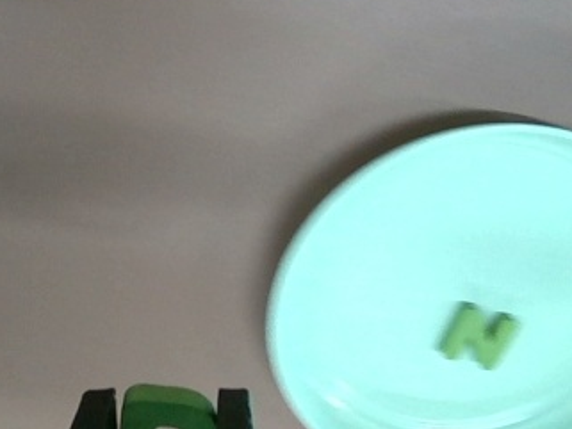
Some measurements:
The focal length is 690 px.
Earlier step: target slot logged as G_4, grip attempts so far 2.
How far does the camera sit from the spot at pixel (300, 335)? Round it.
=> 34 centimeters.
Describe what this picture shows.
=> A gripper holds a green object at the bottom edge, next to a mint-green plate with a green letter N on it, on a plain greyish surface.
Does the spot at pixel (127, 298) lie beyond 10 centimeters of the camera?
=> Yep.
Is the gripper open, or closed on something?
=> Closed on a green object
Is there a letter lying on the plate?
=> Yes, there is.
Measure the straight-line distance from the glossy mint-green round plate at (563, 226) to the spot at pixel (300, 335). Round it.
=> 14 centimeters.
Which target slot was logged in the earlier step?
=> The target slot logged was G_4.
